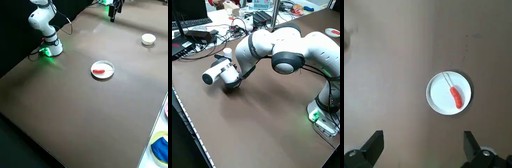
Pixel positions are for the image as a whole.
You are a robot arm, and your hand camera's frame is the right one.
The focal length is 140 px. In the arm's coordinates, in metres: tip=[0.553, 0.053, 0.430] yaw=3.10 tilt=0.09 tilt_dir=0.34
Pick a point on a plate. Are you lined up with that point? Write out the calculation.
Plate: pixel (438, 101)
Where the gripper would land: (438, 82)
Gap right in the picture ≈ -0.001 m
Gap up in the picture ≈ -0.083 m
Picture right, in the arm's axes = (cos(yaw), sin(yaw)) = (cos(3.10), sin(3.10)) = (-0.999, 0.042)
Picture up, in the arm's axes = (-sin(yaw), cos(yaw)) = (-0.042, -0.999)
Move = gap right × picture right + gap up × picture up = -0.001 × (-0.999, 0.042) + (-0.083) × (-0.042, -0.999) = (0.004, 0.083) m
New position = tip + move = (0.553, 0.053) + (0.004, 0.083) = (0.557, 0.136) m
Length of the move = √(0.004² + 0.083²) = 0.083 m
Lined up (within 0.02 m)? 0.083 ≥ 0.02, so no
